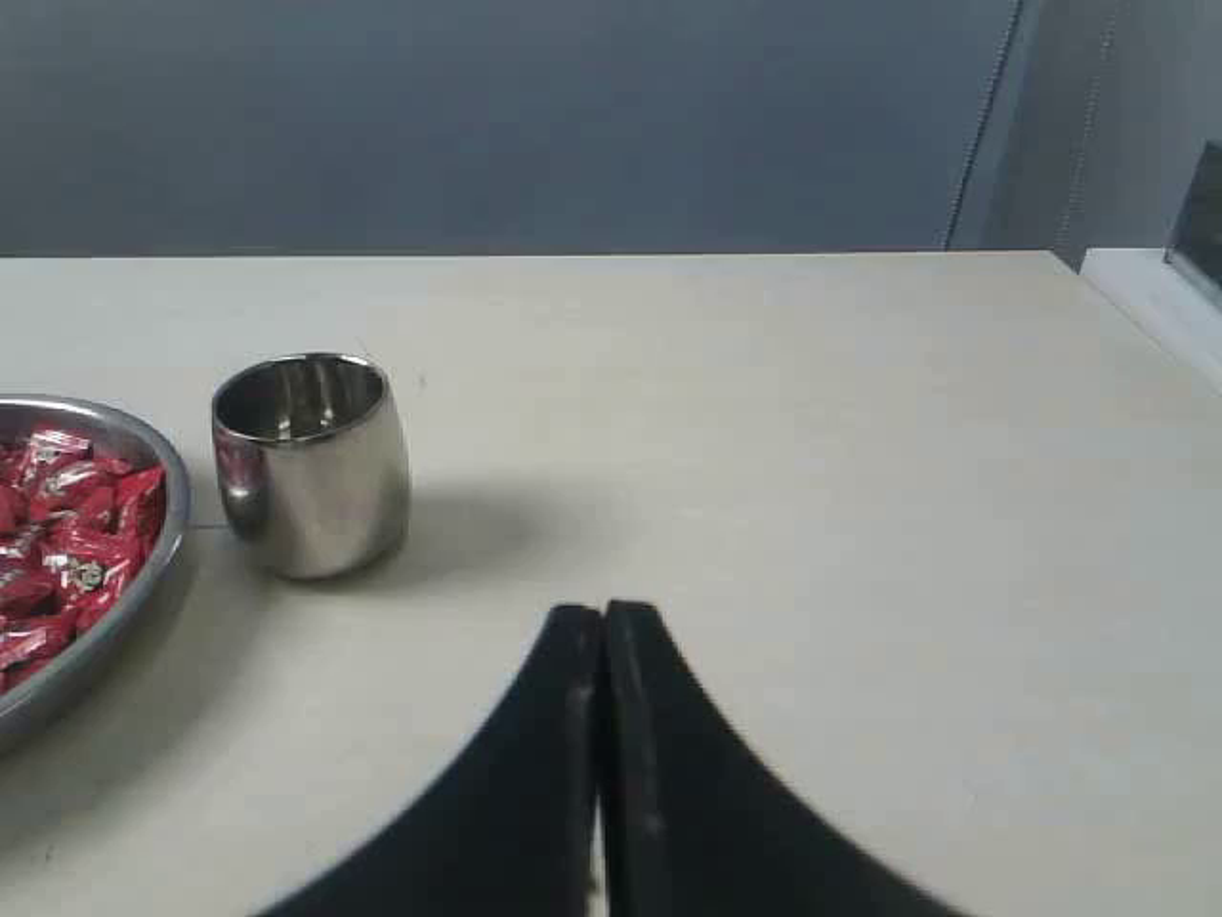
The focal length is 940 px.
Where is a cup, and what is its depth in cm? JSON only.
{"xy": [312, 469], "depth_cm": 34.5}
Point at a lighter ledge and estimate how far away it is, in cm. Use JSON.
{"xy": [1165, 304], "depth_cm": 60.6}
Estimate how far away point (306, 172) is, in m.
0.909
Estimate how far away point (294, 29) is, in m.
0.839
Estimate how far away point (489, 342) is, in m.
0.564
